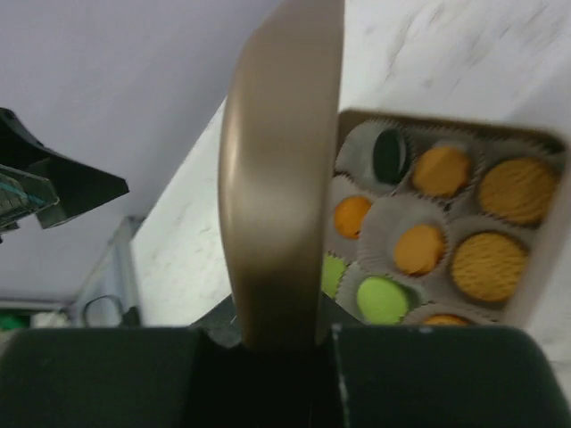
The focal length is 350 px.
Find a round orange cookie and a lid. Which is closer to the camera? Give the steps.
Round orange cookie: pixel (419, 250), depth ≈ 27.2 cm
Lid: pixel (282, 102), depth ≈ 5.8 cm
Comparison: 5.8 < 27.2
Closer: lid
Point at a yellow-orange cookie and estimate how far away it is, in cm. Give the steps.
Pixel: (488, 262)
Endpoints: (473, 298), (500, 233)
Apparent span = √((500 - 473)² + (298 - 233)²) = 70 px
Real span ≈ 4.9 cm
Depth = focal length · real span / apparent span = 350 · 4.9 / 70 = 24.5 cm
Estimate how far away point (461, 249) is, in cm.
25.3
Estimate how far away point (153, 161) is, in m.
0.679
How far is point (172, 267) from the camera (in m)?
0.552
